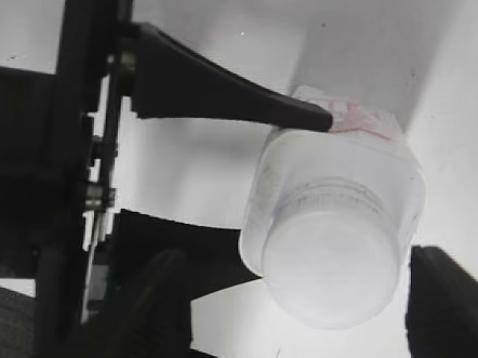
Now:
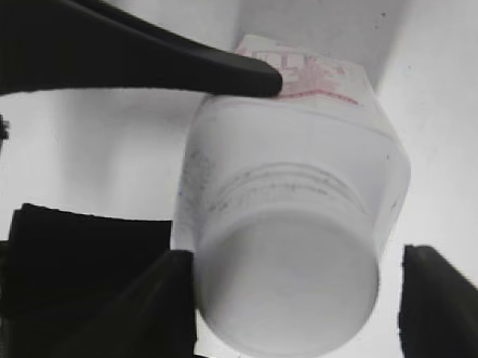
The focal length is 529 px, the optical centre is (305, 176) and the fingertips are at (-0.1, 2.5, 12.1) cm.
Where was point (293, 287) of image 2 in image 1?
[335, 268]
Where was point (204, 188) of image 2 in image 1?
[272, 196]
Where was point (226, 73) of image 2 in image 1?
[294, 112]
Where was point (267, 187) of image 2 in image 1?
[321, 195]
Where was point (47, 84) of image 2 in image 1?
[172, 114]
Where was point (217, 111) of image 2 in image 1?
[286, 139]
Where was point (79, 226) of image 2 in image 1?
[162, 228]
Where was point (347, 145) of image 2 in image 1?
[381, 168]
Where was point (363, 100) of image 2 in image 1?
[395, 137]
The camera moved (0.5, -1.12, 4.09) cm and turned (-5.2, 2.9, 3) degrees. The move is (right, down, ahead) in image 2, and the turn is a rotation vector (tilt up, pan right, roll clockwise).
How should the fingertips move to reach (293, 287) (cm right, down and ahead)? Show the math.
Same point in image 1: (335, 268)
Lens distortion: small
Corrected for the turn = (335, 268) rotated by (5.2, -2.9, -3) degrees = (311, 218)
Shift in y = 218 - 287 = -69 px
Pixels from centre = 218 - 176 = 42 px
Depth = (focal length × move down - pixels from centre × move ahead) / shift = (529 × (-1.12) - 42 × 4.09) / (-69) = (-592.48 - 171.78) / (-69) = -764.26 / (-69) = 11.1 cm
Right of the camera = (x - centre x) × depth / focal length = (293 - 305) × 11.1 / 529 = -0.3 cm
Down from the camera = (y - centre y) × depth / focal length = (287 - 176) × 11.1 / 529 = 2.3 cm
From the fingertips = (right, down, depth) - fingertips = (-0.3, 2.3, 11.1) - (-0.1, 2.5, 12.1) = (-0.2, -0.2, -1.0) cm
Between the fingers? yes
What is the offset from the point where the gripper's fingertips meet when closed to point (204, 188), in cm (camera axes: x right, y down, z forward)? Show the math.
Same point in image 1: (272, 196)
Lens distortion: small
Corrected for the turn = (272, 196) rotated by (5.2, -2.9, -3) degrees = (245, 150)
Shift in x = 245 - 204 = 41 px
Pixels from centre = 245 - 305 = -60 px
Depth = (focal length × move right - pixels from centre × move ahead) / shift = (529 × 0.5 - (-60) × 4.09) / 41 = (264.5 - (-245.4)) / 41 = 509.9 / 41 = 12.4 cm
Right of the camera = (x - centre x) × depth / focal length = (204 - 305) × 12.4 / 529 = -2.4 cm
Down from the camera = (y - centre y) × depth / focal length = (188 - 176) × 12.4 / 529 = 0.3 cm
From the fingertips = (right, down, depth) - fingertips = (-2.4, 0.3, 12.4) - (-0.1, 2.5, 12.1) = (-2.3, -2.2, 0.3) cm
Between the fingers? no
